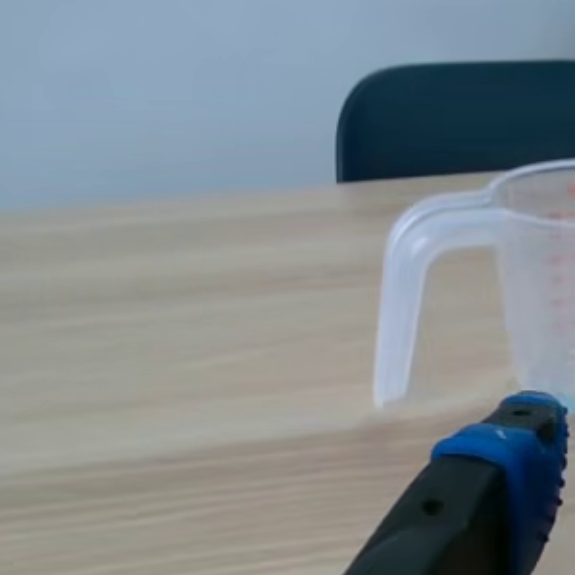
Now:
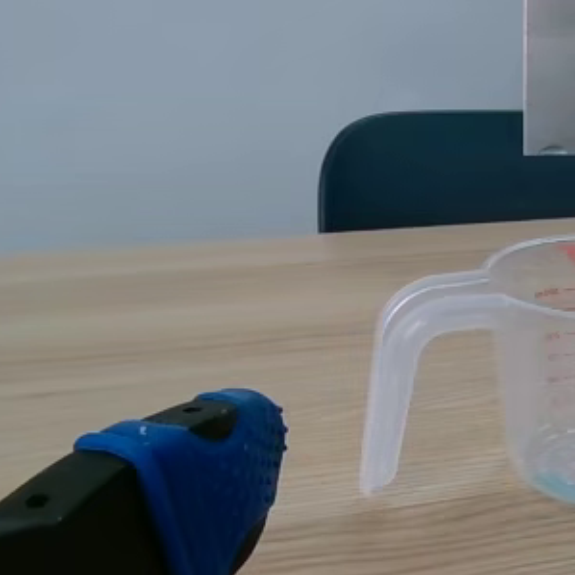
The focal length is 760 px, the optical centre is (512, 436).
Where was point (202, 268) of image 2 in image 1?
[224, 215]
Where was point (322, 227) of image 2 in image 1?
[340, 178]
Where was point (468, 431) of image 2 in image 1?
[477, 355]
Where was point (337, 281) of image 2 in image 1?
[354, 225]
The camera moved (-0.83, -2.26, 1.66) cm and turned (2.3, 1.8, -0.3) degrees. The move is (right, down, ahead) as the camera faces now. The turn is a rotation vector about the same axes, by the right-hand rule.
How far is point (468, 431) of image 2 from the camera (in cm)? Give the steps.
Match in image 1: (477, 355)
Lens distortion: small
With the camera's turn undone = (477, 355) rotated by (-2.3, -1.8, 0.3) degrees = (454, 385)
Parallax in y = 385 - 431 = -46 px
Pixels from centre = 385 - 436 = -51 px
Depth = (focal length * move down - pixels from centre * move ahead) / parallax = (760 * (-2.26) - (-51) * 1.66) / (-46) = (-1717.6 - (-84.66)) / (-46) = -1632.94 / (-46) = 35.5 cm
